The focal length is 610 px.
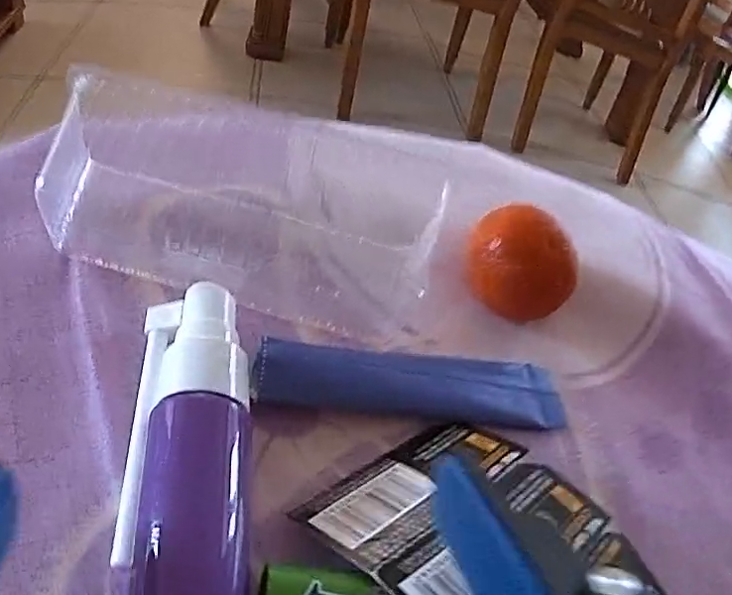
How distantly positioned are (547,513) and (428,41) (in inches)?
88.93

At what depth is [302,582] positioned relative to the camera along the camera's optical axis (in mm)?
110

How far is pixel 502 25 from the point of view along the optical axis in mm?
1499

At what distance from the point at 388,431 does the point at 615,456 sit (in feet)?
0.26

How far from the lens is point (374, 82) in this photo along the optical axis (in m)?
1.83

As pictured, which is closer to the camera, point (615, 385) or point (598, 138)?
point (615, 385)

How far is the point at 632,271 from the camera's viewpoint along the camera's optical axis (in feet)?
0.77

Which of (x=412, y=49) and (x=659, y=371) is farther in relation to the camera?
(x=412, y=49)

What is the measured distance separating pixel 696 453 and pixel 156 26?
2038 millimetres

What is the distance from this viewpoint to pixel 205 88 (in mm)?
1594

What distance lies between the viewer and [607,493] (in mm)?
171

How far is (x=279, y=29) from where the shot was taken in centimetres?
172.9

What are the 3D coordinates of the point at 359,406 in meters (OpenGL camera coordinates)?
(-0.001, -0.028, -0.157)

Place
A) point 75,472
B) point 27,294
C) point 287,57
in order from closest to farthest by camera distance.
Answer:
point 75,472, point 27,294, point 287,57

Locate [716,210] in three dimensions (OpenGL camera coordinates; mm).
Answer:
(1311, 308, -1970)

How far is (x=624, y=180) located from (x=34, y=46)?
1907 mm

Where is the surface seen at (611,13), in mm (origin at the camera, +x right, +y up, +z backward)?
(729, 775, -1494)

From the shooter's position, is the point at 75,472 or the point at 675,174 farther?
the point at 675,174

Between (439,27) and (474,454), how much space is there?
2.42 meters

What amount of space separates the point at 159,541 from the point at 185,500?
10 millimetres

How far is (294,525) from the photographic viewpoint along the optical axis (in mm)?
134

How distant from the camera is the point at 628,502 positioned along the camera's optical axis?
171 millimetres

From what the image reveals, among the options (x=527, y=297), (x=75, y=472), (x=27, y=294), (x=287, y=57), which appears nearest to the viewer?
(x=75, y=472)
